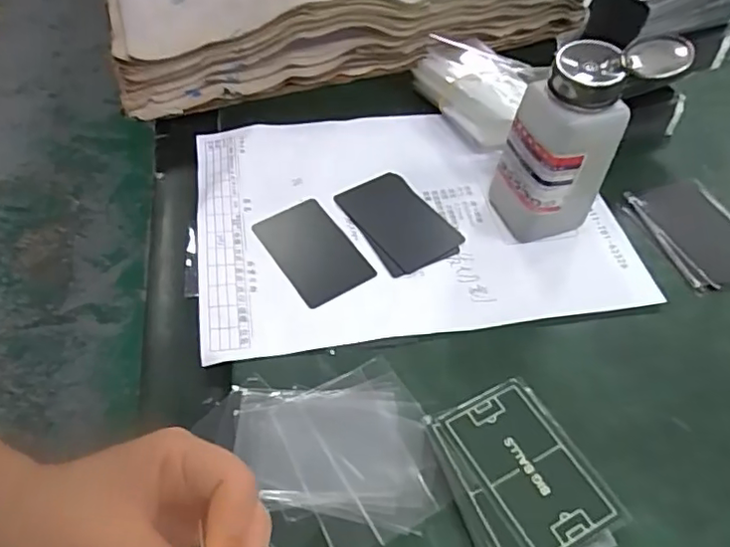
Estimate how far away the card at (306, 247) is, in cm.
42.5
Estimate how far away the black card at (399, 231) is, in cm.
43.6
